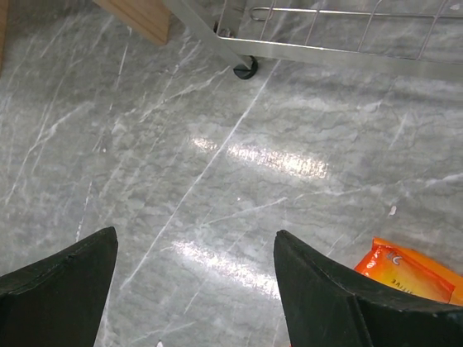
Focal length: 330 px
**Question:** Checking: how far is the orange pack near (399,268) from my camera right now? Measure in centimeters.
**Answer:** 22.2 cm

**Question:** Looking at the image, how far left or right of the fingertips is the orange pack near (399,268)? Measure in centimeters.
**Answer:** right 14.0 cm

